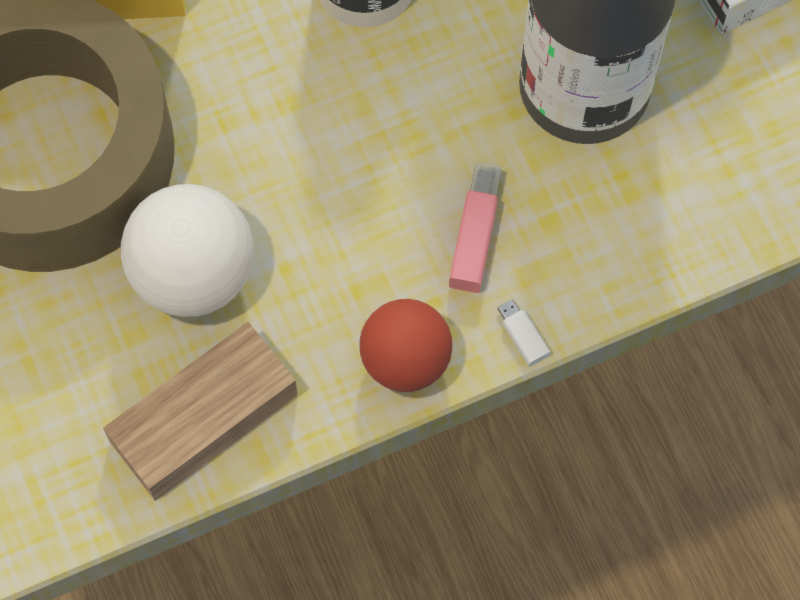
Operator: depth of the plug at pixel (475, 229)
A rough figure will do. Answer in a sentence.
Robot: In camera coordinates, the plug at pixel (475, 229) has a depth of 95 cm.
Operator: Give me the depth of the ball at pixel (187, 250). A rough figure will do. Answer in a sentence.
Robot: The photo places the ball at pixel (187, 250) at a depth of 91 cm.
Operator: How far from the camera would you say the spot at pixel (164, 406) is? A rough figure will do. Answer in a sentence.
Robot: In this image, the depth of the spot at pixel (164, 406) is roughly 92 cm.
Operator: is the camera less than 50 cm away from the block at pixel (201, 411)
Robot: No
Operator: Could you check which is nearer to the camera, the spot at pixel (76, 13) or the spot at pixel (678, 384)? Answer in a sentence.
Robot: When the spot at pixel (76, 13) and the spot at pixel (678, 384) are compared by distance to the camera, the closer is the spot at pixel (76, 13).
Operator: From where this photo was taken, how far away is the spot at pixel (355, 414)? A rough figure will do. Answer in a sentence.
Robot: The spot at pixel (355, 414) appears at a camera distance of 94 cm.
